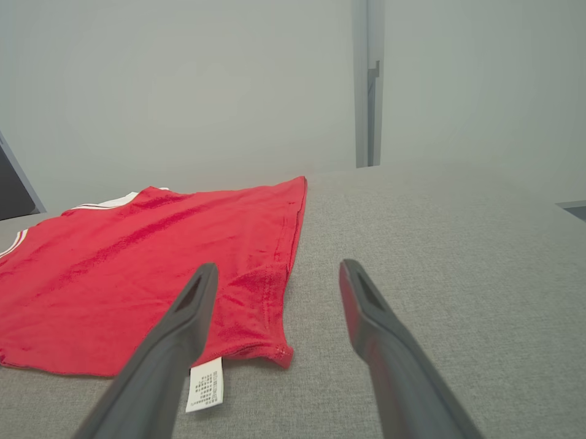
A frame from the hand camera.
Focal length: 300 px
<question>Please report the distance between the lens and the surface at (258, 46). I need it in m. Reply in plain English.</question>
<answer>The range from the camera to the surface at (258, 46) is 0.723 metres.</answer>
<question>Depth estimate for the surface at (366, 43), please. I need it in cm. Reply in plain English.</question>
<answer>From the lens, the surface at (366, 43) is about 72.6 centimetres away.</answer>
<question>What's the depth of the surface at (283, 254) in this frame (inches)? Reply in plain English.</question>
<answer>In this image, the depth of the surface at (283, 254) is roughly 11.9 inches.</answer>
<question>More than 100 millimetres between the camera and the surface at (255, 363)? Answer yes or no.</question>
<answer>Yes.</answer>
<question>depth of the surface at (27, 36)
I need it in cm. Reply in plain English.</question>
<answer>Measured from the camera, the surface at (27, 36) is 69.1 centimetres away.</answer>
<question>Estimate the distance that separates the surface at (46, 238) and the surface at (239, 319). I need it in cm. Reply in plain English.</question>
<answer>Taking depth into account, the surface at (46, 238) and the surface at (239, 319) are 35.0 centimetres apart.</answer>
